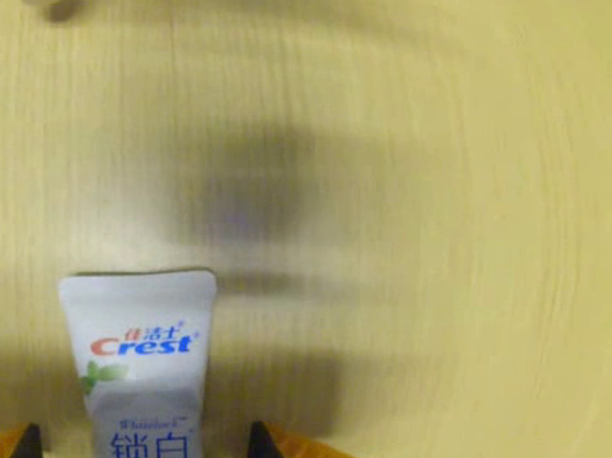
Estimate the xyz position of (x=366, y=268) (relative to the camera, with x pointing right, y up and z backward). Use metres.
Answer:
(0.020, -0.014, -0.149)

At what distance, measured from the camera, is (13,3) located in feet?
0.413

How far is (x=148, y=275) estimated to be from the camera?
129 millimetres

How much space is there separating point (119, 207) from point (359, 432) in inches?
4.78

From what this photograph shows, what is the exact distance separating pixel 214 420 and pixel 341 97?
0.130 m

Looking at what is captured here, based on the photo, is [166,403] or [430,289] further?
[430,289]

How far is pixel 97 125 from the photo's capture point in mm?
131

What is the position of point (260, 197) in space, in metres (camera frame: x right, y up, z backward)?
(-0.014, 0.011, -0.142)

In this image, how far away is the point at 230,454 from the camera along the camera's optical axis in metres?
0.137

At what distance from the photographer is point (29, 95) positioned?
12.6 cm

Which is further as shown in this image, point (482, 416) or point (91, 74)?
point (482, 416)

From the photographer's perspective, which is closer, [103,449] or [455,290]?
[103,449]

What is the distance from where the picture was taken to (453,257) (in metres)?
0.158

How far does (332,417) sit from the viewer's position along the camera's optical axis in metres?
0.146

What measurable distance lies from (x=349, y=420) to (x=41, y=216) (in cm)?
13.2

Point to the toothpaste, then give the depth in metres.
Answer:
(143, 428), 0.116 metres

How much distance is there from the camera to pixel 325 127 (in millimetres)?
149

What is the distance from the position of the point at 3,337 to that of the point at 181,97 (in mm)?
109
